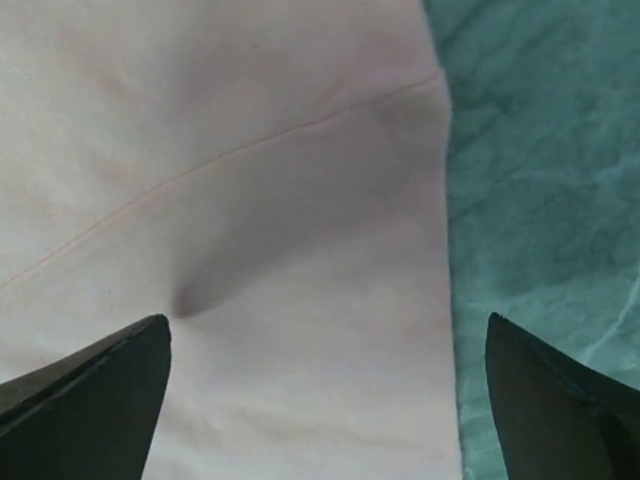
the spot at x=596, y=107 further from lens than the spot at x=346, y=330
=> No.
Range to the spot at x=121, y=25, in centimetres?
=> 12.3 cm.
How far are the spot at x=121, y=25 and the spot at x=596, y=107 from each other, in centimetres?
=> 10.7 cm.
